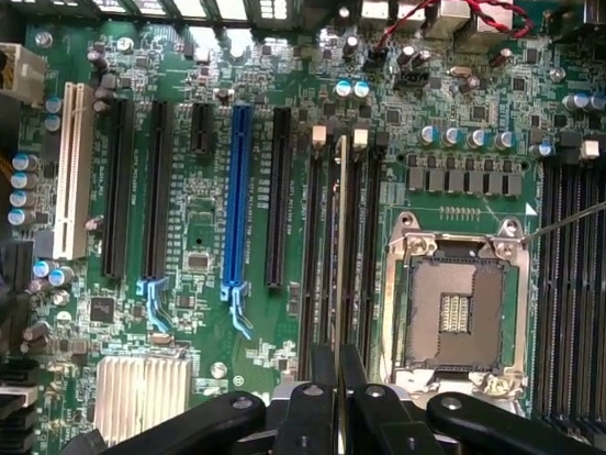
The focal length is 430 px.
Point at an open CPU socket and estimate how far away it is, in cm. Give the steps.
Location: (455, 307)
Opposite edges: (383, 309), (526, 315)
Size in pixels = √((526 - 383)² + (315 - 309)²) = 143 px
Physical size ≈ 7.6 cm
Distance from the camera = focal length · physical size / size in pixels = 430 · 7.6 / 143 = 22.9 cm
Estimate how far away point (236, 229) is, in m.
0.22
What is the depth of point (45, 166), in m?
0.22
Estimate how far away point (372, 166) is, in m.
0.22
